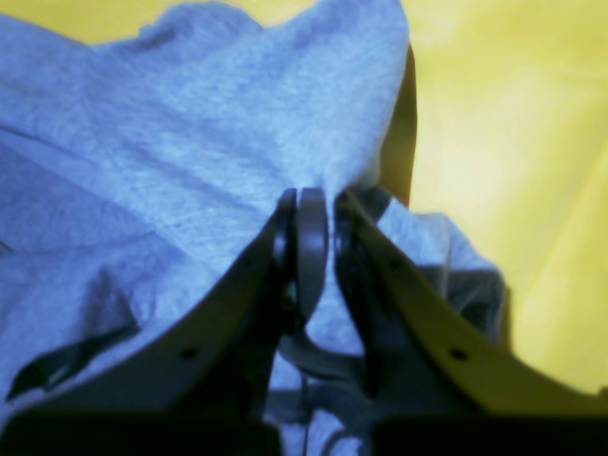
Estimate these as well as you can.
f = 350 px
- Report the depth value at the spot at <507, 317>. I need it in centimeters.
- Around 16.9 cm.
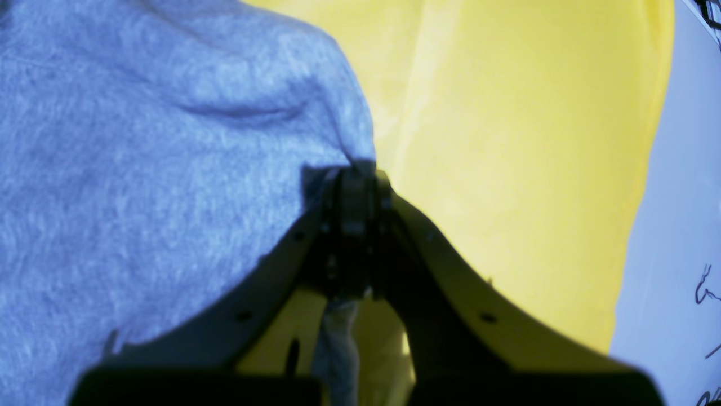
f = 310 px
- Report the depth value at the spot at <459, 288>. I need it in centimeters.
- Around 6.6 cm.
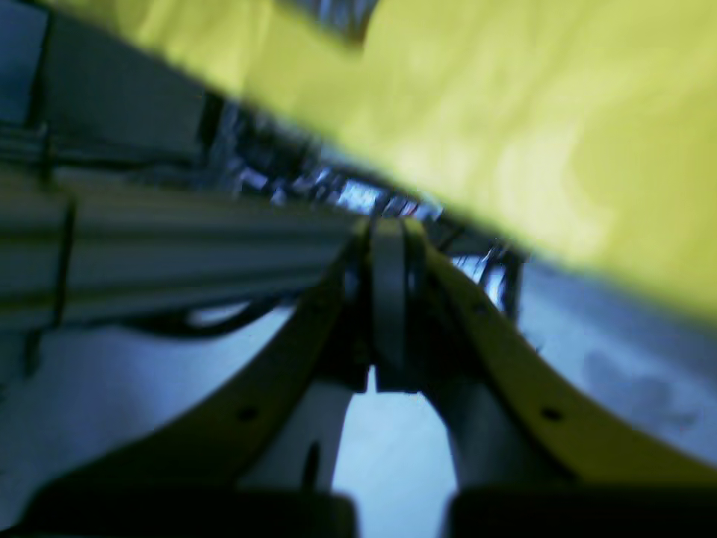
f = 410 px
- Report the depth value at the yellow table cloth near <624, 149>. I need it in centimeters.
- Around 17.4 cm.
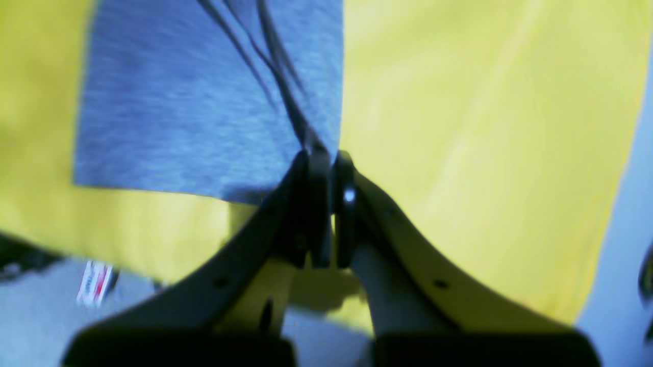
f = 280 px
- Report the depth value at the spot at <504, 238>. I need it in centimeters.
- Around 24.4 cm.
